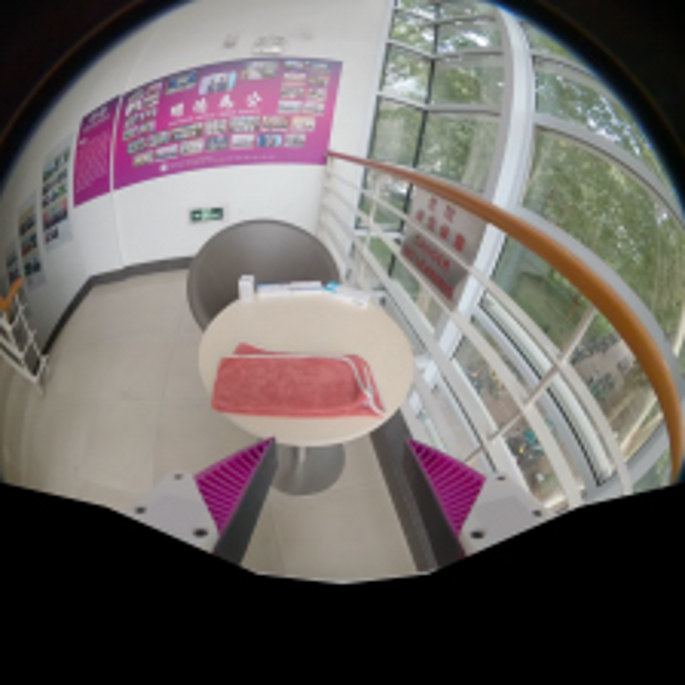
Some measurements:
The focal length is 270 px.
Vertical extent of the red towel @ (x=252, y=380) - 2 inches
